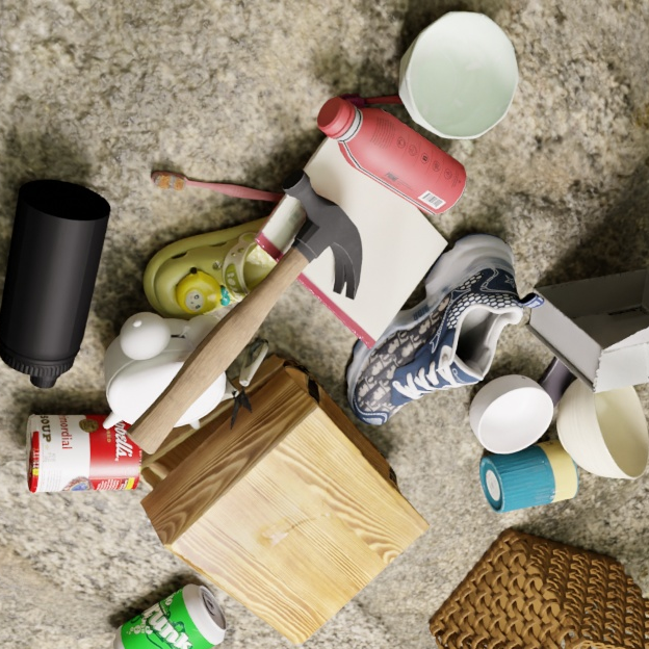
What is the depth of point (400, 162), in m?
0.922
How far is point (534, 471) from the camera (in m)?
1.258
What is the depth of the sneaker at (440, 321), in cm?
108.5
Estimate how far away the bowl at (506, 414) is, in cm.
122.3
